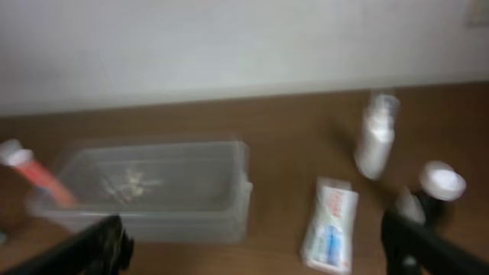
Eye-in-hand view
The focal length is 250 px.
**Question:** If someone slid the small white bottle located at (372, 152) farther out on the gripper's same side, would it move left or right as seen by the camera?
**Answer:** right

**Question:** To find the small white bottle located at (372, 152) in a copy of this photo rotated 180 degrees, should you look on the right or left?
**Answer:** left

